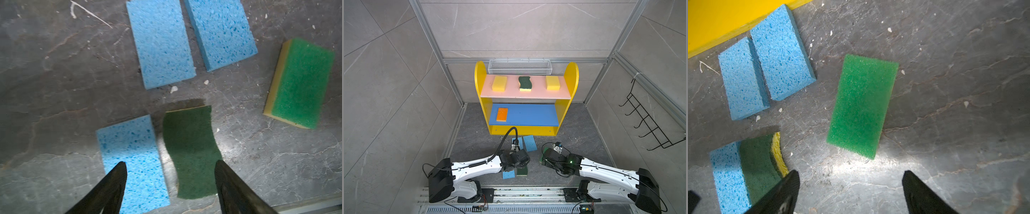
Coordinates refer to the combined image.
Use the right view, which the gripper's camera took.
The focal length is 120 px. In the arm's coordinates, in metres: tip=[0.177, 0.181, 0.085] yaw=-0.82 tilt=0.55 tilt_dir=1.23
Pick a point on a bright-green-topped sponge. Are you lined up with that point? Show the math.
Bright-green-topped sponge: pixel (861, 105)
Where the gripper would land: (862, 150)
Offset right in the picture ~ -0.001 m
Offset up in the picture ~ 0.053 m
Picture right, in the arm's axes = (cos(yaw), sin(yaw)) = (cos(-0.82), sin(-0.82)) = (0.682, -0.731)
Picture up, in the arm's axes = (-sin(yaw), cos(yaw)) = (0.731, 0.682)
Move = offset right * picture right + offset up * picture up = -0.001 * (0.682, -0.731) + 0.053 * (0.731, 0.682) = (0.038, 0.037) m
Goal = tip + move = (0.177, 0.181) + (0.038, 0.037) = (0.215, 0.218) m
Distance to move = sqrt(0.038**2 + 0.037**2) = 0.053 m
Lined up (within 0.02 m)? 0.053 >= 0.02, so no
